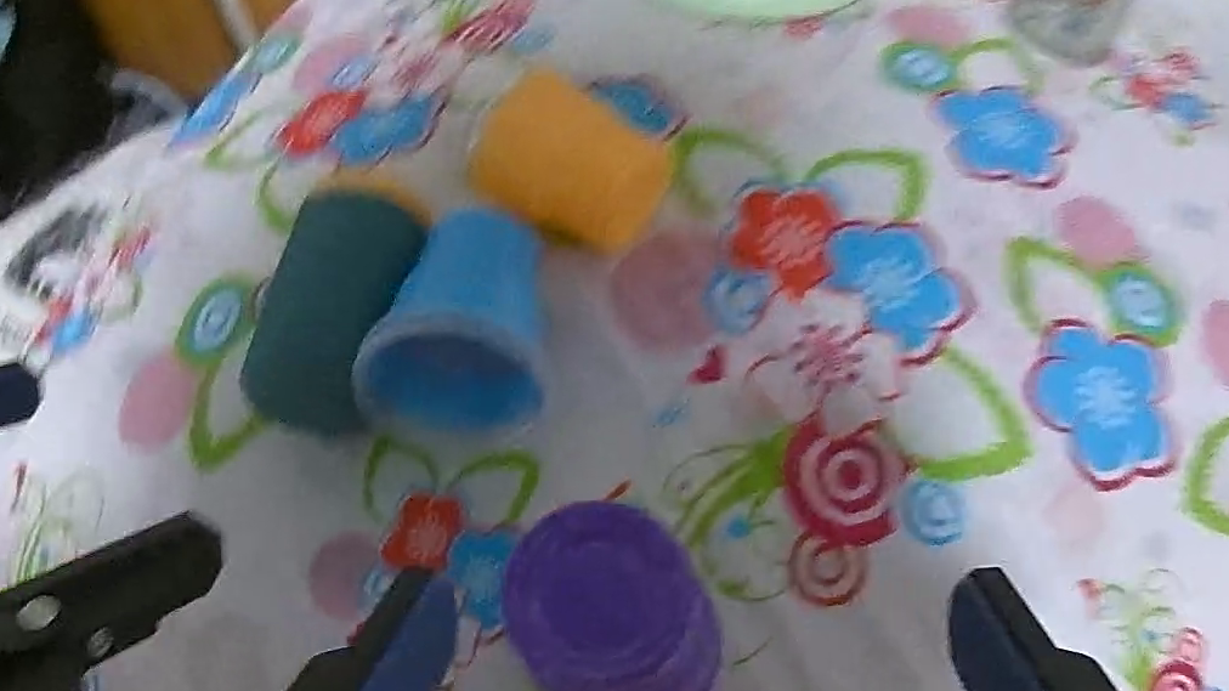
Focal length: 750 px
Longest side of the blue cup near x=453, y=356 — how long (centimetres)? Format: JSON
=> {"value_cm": 8.9}
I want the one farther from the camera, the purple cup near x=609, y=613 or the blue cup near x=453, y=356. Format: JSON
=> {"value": "blue cup"}
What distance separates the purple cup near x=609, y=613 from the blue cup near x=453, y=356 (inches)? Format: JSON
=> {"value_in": 6.5}
